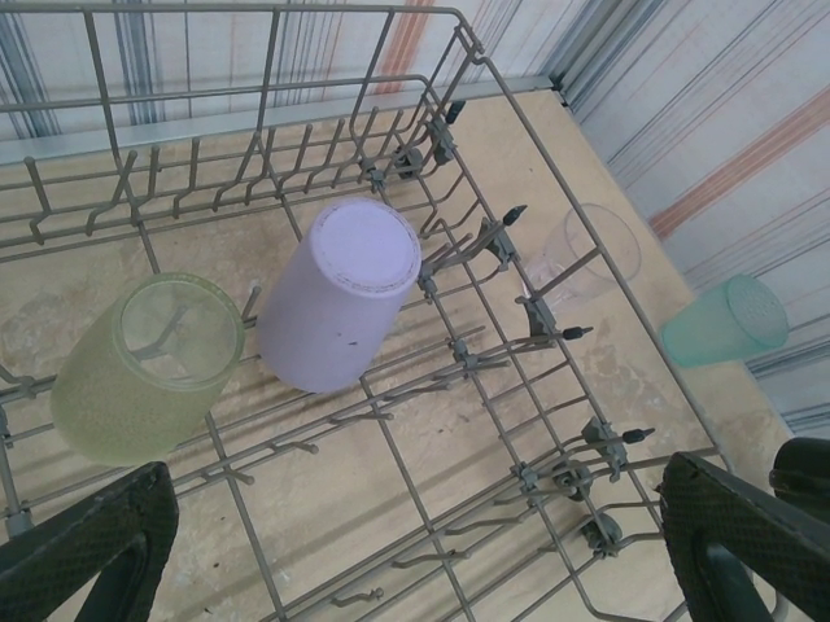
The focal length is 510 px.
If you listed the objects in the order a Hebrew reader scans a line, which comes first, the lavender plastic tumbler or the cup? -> The lavender plastic tumbler
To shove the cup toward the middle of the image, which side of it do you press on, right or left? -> Left
